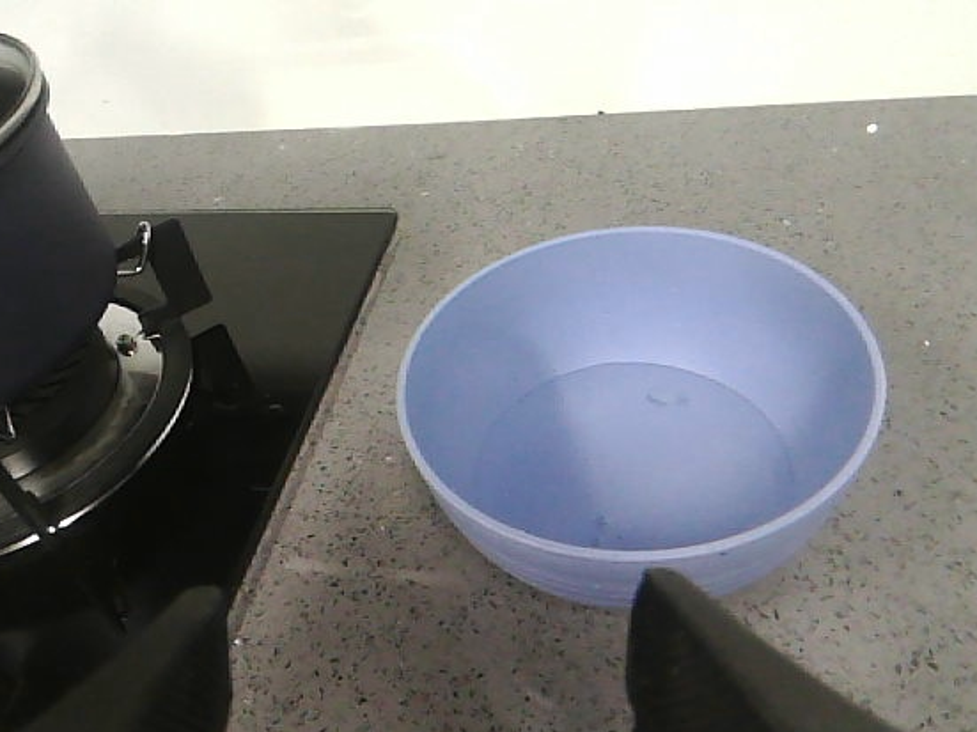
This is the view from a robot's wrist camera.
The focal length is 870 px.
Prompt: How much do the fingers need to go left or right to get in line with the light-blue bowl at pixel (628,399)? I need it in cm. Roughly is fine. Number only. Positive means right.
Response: +8

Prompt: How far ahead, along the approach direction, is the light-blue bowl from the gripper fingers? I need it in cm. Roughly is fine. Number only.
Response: 22

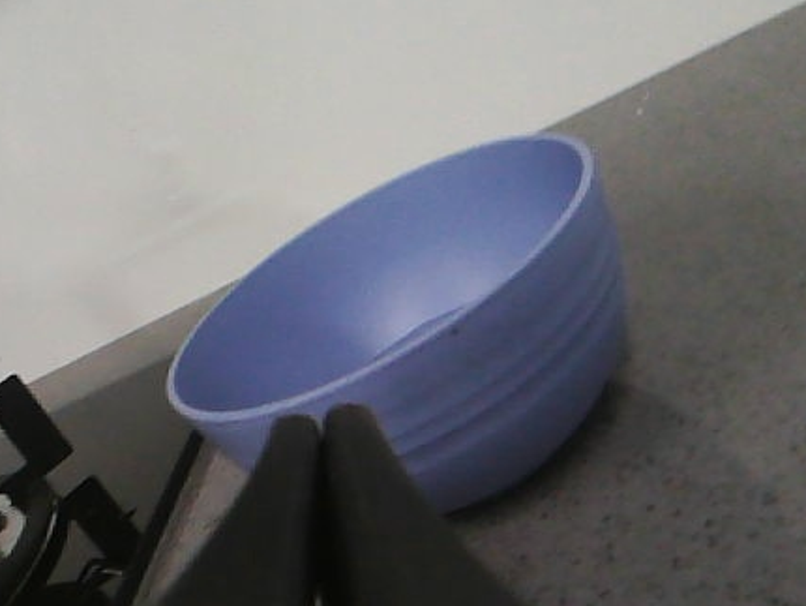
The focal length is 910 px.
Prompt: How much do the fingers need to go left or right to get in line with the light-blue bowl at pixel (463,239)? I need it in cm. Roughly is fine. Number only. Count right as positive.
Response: +6

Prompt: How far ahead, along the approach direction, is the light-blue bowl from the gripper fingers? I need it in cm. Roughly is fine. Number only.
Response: 22

